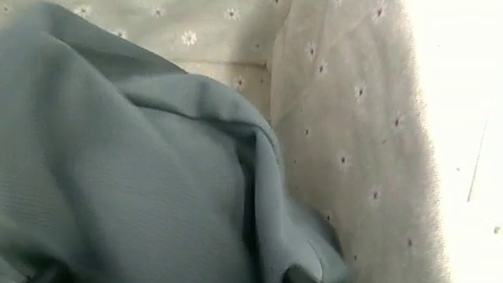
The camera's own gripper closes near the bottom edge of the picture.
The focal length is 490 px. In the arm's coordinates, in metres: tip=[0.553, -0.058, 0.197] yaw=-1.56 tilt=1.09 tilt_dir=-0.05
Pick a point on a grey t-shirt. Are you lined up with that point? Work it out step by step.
Grey t-shirt: pixel (155, 185)
Going straight down, the gripper lands at: (174, 278)
Gap right in the picture ~ -0.007 m
Gap up in the picture ~ 0.027 m
Picture right, in the arm's axes = (cos(yaw), sin(yaw)) = (cos(-1.56), sin(-1.56)) = (0.011, -1.000)
Picture up, in the arm's axes = (-sin(yaw), cos(yaw)) = (1.000, 0.011)
Move = gap right * picture right + gap up * picture up = -0.007 * (0.011, -1.000) + 0.027 * (1.000, 0.011) = (0.027, 0.007) m
Goal = tip + move = (0.553, -0.058) + (0.027, 0.007) = (0.580, -0.051) m
Length of the move = sqrt(0.027**2 + 0.007**2) = 0.028 m
Lined up (within 0.02 m)? 0.028 >= 0.02, so no
